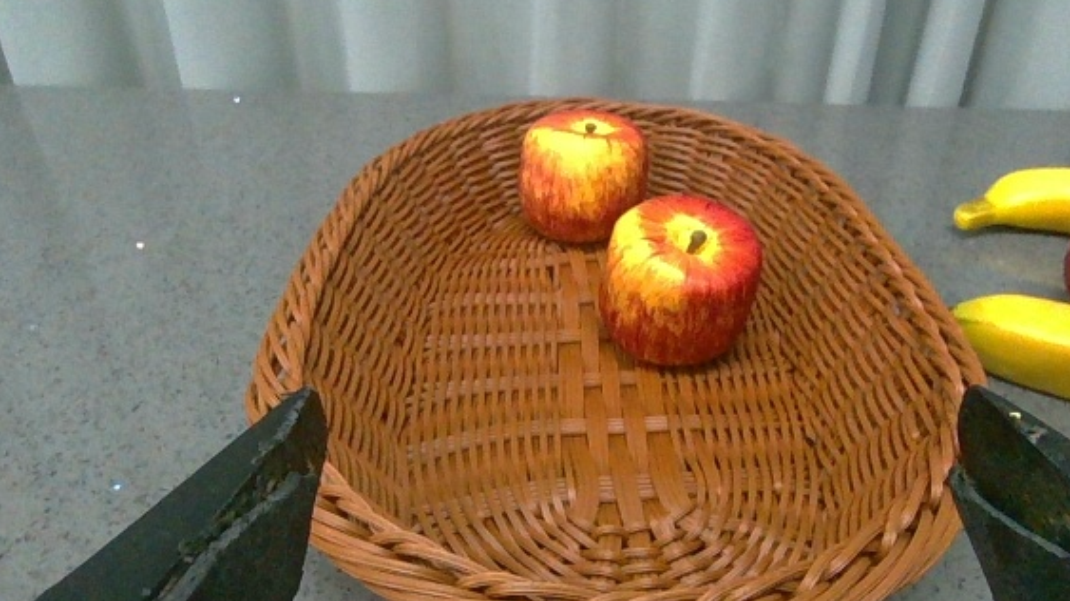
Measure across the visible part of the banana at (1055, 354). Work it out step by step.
Physical span ≈ 4.1 cm
Edges: (1048, 393), (1066, 304)
Span in pixels = √((1066 - 1048)² + (393 - 304)²) = 91 px
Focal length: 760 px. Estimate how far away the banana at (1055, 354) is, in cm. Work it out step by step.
Depth = focal length · physical span / span in pixels = 760 · 4.1 / 91 = 34.2 cm
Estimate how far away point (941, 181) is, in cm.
53.3
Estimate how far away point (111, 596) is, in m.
0.07
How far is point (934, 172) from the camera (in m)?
0.55
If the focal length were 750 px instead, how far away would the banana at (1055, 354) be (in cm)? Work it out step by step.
Depth = focal length · physical span / span in pixels = 750 · 4.1 / 91 = 33.8 cm
